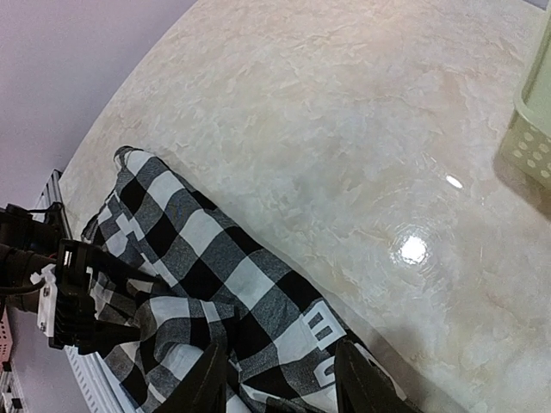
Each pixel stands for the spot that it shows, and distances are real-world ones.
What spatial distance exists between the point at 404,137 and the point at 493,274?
0.145m

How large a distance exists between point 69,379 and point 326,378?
0.458m

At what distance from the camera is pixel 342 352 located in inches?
3.29

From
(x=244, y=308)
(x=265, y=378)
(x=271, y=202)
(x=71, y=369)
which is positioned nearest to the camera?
(x=265, y=378)

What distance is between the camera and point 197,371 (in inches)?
2.83

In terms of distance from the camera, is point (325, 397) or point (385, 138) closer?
point (325, 397)

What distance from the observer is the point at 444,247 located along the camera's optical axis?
209 millimetres

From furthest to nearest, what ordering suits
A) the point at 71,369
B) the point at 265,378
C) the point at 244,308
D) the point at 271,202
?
the point at 71,369 → the point at 271,202 → the point at 244,308 → the point at 265,378

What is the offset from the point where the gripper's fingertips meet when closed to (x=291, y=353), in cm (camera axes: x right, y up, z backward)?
(1.0, -6.4, -11.9)

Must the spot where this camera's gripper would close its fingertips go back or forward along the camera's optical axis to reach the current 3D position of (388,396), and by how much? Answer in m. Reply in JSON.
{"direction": "back", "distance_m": 0.035}

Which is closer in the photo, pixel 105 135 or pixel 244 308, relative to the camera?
pixel 244 308

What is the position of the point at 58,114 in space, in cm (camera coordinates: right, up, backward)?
(-48.0, 19.9, -50.2)

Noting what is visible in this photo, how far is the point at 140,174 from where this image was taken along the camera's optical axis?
339 millimetres

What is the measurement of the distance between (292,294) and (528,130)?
0.225 metres

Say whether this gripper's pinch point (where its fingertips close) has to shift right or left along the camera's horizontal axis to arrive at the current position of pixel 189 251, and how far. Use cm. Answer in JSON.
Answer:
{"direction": "left", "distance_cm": 9.0}

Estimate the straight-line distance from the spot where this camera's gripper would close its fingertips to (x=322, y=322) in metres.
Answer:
0.128

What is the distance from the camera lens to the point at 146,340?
233 mm

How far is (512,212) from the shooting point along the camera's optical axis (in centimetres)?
18.9

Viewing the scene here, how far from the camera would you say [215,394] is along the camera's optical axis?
2.92 inches

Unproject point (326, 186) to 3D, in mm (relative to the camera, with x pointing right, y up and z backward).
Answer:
(46, 18, -269)

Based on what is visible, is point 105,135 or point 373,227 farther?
point 105,135

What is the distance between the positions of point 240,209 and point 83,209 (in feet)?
1.117

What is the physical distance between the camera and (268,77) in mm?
345

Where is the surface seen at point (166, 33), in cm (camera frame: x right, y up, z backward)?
(-23.5, 36.6, -52.4)

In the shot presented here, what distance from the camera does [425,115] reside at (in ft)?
0.809

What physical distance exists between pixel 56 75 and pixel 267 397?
0.664 m

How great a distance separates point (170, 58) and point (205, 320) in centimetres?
46.4
